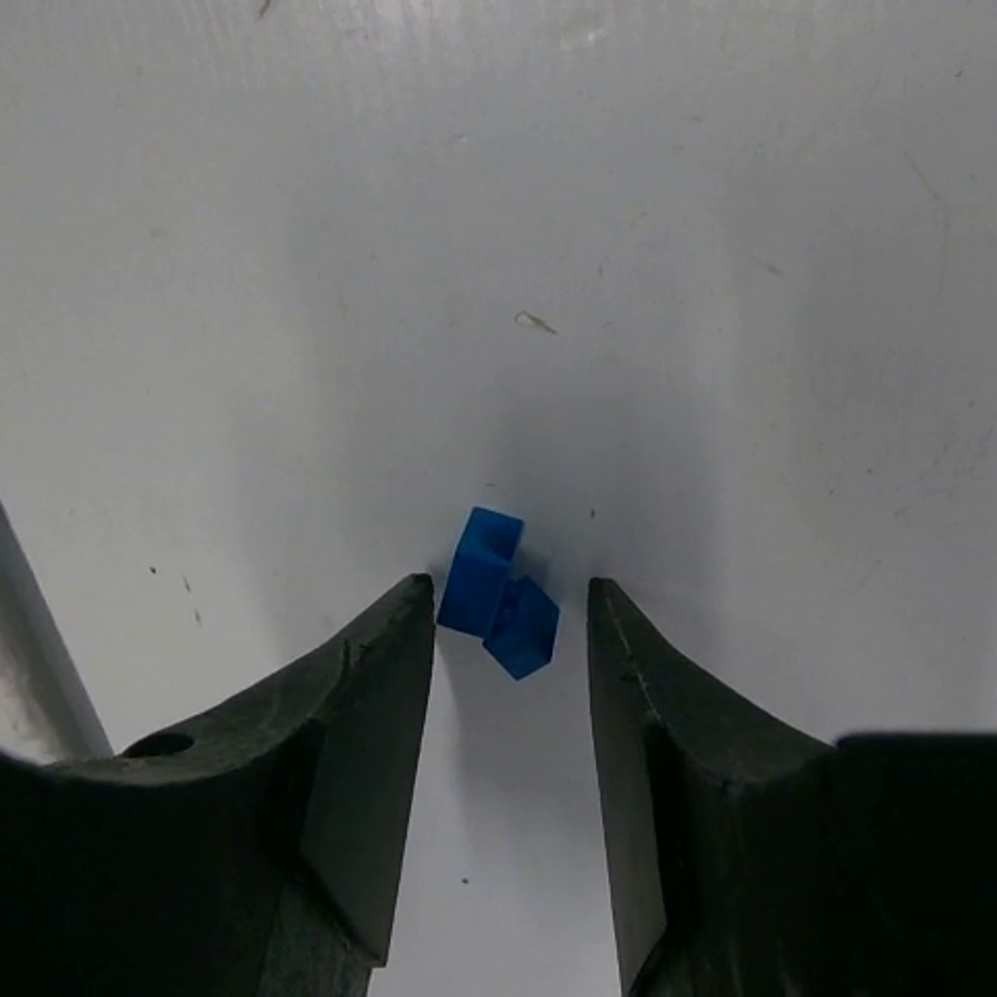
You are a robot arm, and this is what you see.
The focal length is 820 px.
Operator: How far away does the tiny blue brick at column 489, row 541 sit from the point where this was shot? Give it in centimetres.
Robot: 14.1 cm
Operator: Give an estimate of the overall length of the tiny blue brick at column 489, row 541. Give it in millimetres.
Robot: 21 mm
